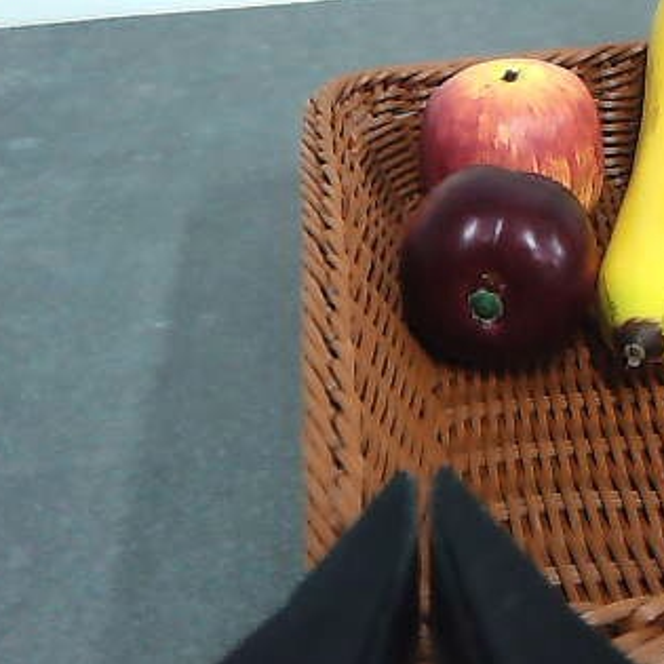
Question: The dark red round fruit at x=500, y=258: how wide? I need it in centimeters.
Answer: Close to 6.0 cm.

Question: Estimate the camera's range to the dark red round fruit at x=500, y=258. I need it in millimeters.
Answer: I'd say 289 mm.

